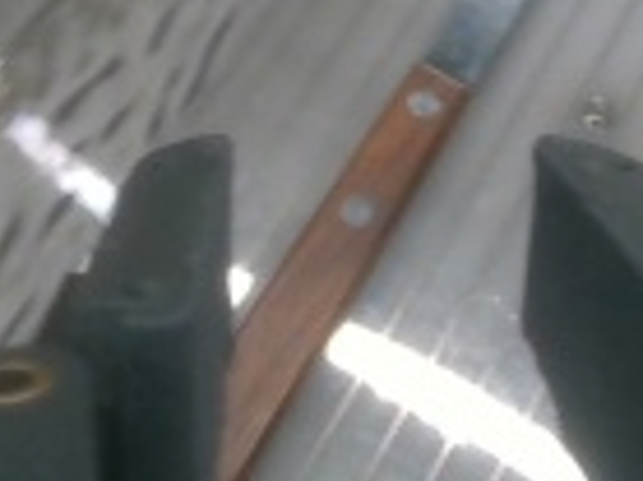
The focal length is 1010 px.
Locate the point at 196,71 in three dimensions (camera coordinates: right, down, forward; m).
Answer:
(-0.025, -0.034, 0.201)

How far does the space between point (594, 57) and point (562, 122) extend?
1.9 centimetres

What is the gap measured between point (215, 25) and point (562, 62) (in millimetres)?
80

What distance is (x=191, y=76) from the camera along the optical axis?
199 mm

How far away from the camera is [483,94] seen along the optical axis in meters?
0.219

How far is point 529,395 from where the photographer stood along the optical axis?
0.196m

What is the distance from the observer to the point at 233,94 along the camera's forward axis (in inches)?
8.42

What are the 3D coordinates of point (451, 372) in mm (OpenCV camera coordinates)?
(25, 25, 196)

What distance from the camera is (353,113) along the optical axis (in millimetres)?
215

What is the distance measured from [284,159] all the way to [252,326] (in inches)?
1.51

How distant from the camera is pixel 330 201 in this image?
199 mm

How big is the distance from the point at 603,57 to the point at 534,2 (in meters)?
0.020

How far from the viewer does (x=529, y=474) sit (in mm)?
191

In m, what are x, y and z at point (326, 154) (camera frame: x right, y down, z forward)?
(0.001, -0.018, 0.212)

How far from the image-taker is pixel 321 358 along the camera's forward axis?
19.6 cm

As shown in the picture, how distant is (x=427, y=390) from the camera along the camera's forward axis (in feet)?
0.640

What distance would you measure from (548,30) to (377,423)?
0.098 meters
